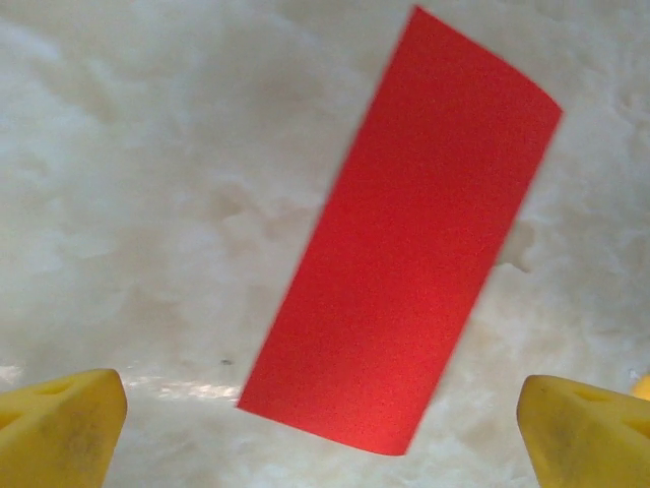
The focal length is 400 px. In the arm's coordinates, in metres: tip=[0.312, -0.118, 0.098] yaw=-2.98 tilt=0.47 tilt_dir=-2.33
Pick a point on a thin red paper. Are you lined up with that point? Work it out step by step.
Thin red paper: pixel (454, 134)
Where the gripper would land: (247, 294)
Error right in the picture ≈ 0.100 m
Error up in the picture ≈ 0.070 m
Picture right, in the arm's axes = (cos(yaw), sin(yaw)) = (cos(-2.98), sin(-2.98)) = (-0.987, -0.161)
Picture up, in the arm's axes = (-sin(yaw), cos(yaw)) = (0.161, -0.987)
Move = error right · picture right + error up · picture up = 0.100 · (-0.987, -0.161) + 0.070 · (0.161, -0.987) = (-0.087, -0.085) m
Goal = tip + move = (0.312, -0.118) + (-0.087, -0.085) = (0.225, -0.203) m
Distance to move = √((-0.087)² + (-0.085)²) = 0.122 m
Lined up (within 0.02 m)? 0.122 ≥ 0.02, so no
